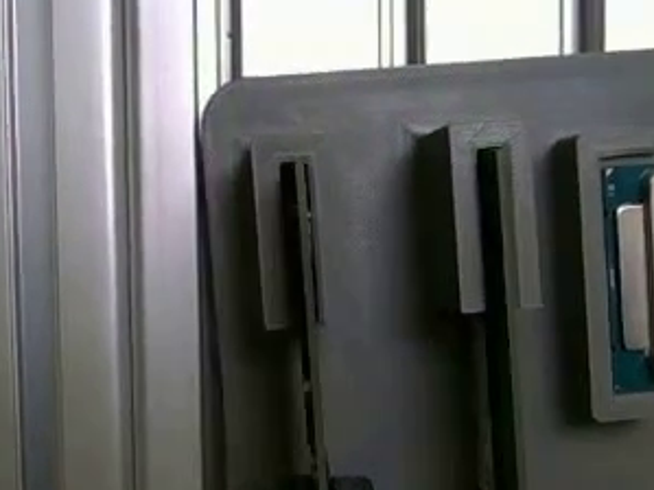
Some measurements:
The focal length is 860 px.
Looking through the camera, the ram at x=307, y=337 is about 0.161 metres away.
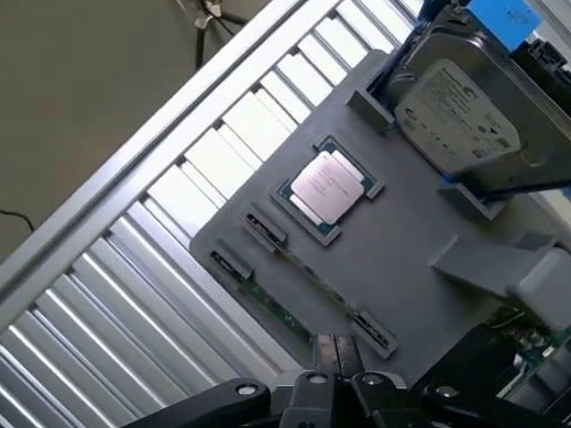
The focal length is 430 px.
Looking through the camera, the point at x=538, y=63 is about 0.174 metres away.
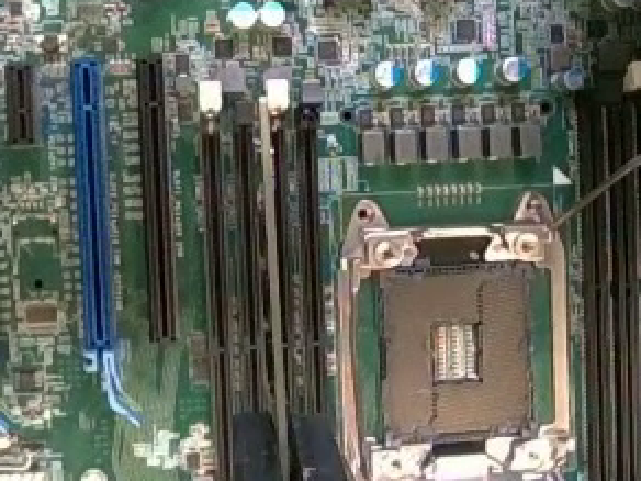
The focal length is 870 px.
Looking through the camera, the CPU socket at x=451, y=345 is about 0.296 metres away.
